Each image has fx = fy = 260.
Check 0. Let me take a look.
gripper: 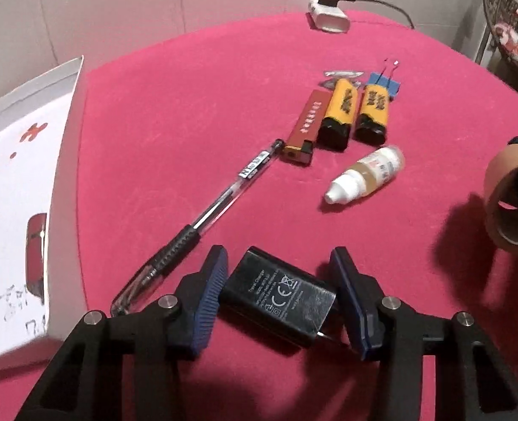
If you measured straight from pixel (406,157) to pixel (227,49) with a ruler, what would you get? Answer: Around 0.244 meters.
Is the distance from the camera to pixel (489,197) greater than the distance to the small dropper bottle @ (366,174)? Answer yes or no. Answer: No.
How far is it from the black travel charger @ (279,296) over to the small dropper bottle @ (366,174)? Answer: Around 0.087 meters.
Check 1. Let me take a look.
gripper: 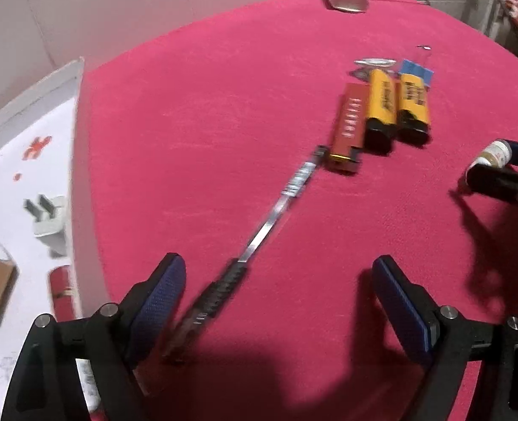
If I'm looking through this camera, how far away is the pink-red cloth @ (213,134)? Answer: Around 0.171 meters.
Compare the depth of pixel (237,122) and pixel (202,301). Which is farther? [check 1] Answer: Pixel (237,122).
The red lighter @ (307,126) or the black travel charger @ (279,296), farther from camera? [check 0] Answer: The red lighter.
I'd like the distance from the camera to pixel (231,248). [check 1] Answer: Around 0.133 meters.
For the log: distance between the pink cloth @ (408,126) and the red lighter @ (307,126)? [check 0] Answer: Around 0.098 meters.
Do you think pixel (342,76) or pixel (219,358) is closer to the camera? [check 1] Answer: Pixel (219,358).
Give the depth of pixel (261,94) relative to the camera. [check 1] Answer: Around 0.188 meters.
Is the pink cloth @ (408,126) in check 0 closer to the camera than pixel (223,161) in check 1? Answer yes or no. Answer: No.
